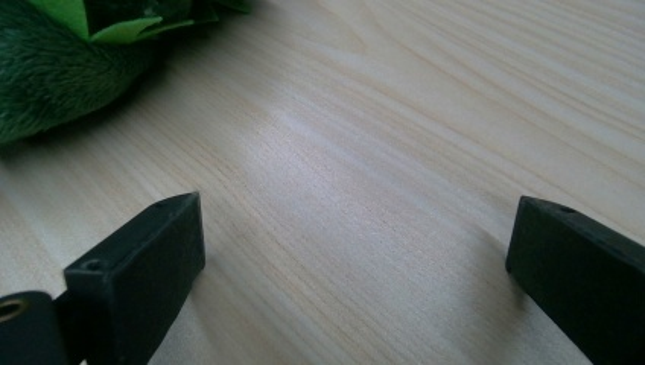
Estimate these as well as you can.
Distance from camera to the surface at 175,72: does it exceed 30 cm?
Nope.

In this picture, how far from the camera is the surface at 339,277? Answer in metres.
Around 0.097 m.

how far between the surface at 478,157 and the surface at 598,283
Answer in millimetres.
Around 62 mm.

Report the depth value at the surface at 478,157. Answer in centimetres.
Around 11.6 cm.

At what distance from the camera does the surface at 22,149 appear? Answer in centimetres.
Around 11.9 cm.

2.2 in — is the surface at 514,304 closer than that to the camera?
Nope.

